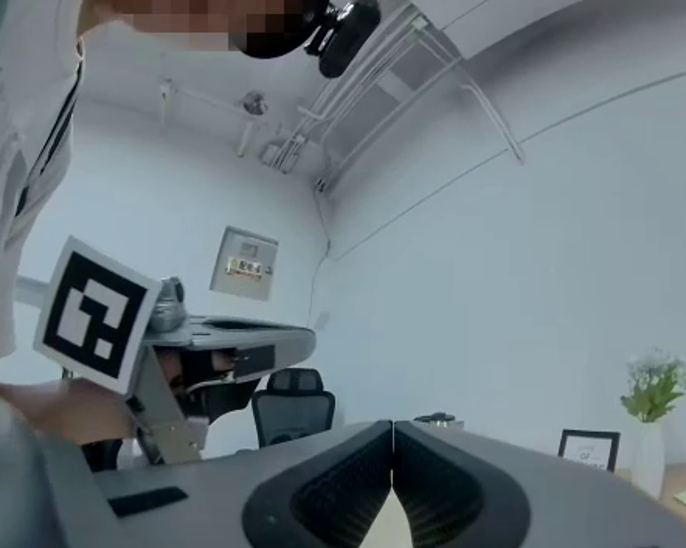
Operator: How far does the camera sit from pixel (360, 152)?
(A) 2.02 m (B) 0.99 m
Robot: A
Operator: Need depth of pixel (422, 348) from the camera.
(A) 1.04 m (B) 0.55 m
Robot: A
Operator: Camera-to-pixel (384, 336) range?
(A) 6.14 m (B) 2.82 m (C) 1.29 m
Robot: C
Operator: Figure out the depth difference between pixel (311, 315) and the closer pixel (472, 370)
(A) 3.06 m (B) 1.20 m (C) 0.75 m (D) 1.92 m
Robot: B
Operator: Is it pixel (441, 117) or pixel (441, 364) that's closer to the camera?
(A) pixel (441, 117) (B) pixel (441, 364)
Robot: B
